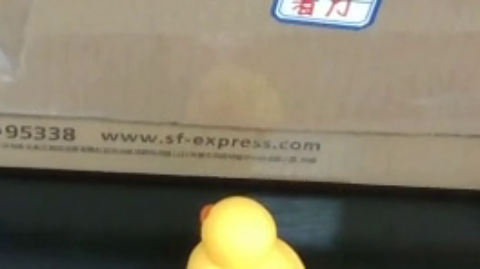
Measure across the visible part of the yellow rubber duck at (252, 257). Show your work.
Physical size ~ 4.5 cm
Edges: (191, 254), (301, 261)
Size in pixels = sqrt((301 - 191)**2 + (261 - 254)**2) = 110 px
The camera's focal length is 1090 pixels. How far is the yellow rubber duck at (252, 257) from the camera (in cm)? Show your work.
Distance = focal length * physical size / size in pixels = 1090 * 4.5 / 110 = 44.6 cm
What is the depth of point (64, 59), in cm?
44.1
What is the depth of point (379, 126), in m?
0.47
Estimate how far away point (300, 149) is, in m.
0.48
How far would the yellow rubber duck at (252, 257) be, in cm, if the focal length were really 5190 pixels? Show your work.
Distance = focal length * physical size / size in pixels = 5190 * 4.5 / 110 = 212.3 cm
